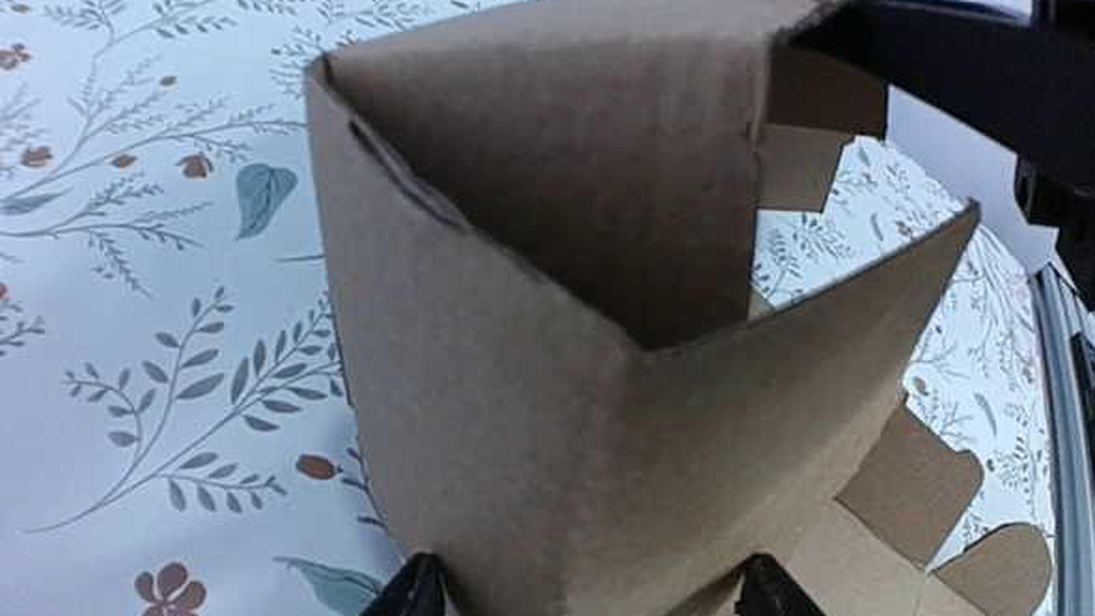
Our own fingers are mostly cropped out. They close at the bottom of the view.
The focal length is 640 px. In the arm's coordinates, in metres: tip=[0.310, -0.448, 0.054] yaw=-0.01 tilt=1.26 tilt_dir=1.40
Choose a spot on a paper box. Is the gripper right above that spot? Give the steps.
Paper box: pixel (545, 172)
Where the gripper would land: (594, 590)
Offset right in the picture: about -0.032 m
Offset up in the picture: about 0.023 m
Picture right, in the arm's axes = (cos(yaw), sin(yaw)) = (cos(-0.01), sin(-0.01)) = (1.000, -0.010)
Picture up, in the arm's axes = (-sin(yaw), cos(yaw)) = (0.010, 1.000)
Move = offset right * picture right + offset up * picture up = -0.032 * (1.000, -0.010) + 0.023 * (0.010, 1.000) = (-0.032, 0.023) m
Target = tip + move = (0.310, -0.448) + (-0.032, 0.023) = (0.278, -0.425) m
Distance to move = sqrt((-0.032)^2 + 0.023^2) = 0.039 m
Lined up (within 0.02 m)? 0.039 >= 0.02, so no
